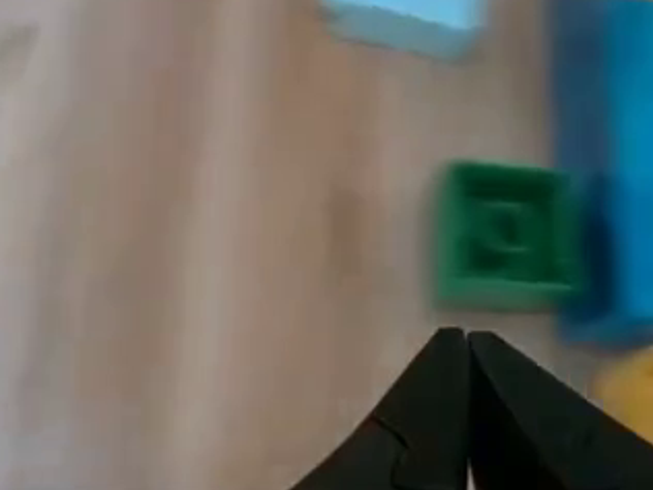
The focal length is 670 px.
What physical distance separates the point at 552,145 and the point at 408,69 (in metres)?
0.048

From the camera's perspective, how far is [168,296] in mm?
161

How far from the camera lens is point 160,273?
16.3 centimetres

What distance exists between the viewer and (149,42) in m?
0.182

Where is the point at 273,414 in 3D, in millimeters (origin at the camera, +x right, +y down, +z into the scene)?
(-12, 39, 156)

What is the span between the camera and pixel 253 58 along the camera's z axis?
0.609 feet

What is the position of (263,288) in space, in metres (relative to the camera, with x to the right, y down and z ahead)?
(-0.015, 0.010, 0.165)

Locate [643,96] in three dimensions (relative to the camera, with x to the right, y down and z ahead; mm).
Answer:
(80, -37, 159)

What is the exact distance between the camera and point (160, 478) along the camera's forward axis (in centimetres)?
14.8

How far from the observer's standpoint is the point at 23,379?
0.151m

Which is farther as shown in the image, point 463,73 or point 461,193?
point 463,73

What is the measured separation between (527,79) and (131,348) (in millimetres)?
135

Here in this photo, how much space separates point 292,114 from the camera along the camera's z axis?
0.182m

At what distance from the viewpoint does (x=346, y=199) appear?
0.176 meters

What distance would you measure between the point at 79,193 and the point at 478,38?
121mm

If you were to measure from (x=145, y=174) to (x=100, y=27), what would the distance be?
0.043 m

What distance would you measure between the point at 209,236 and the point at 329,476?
0.112m

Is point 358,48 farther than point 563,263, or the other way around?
point 358,48

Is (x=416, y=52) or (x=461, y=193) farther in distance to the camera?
(x=416, y=52)

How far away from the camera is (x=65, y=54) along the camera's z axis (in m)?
0.177

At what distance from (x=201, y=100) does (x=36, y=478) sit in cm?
9.6
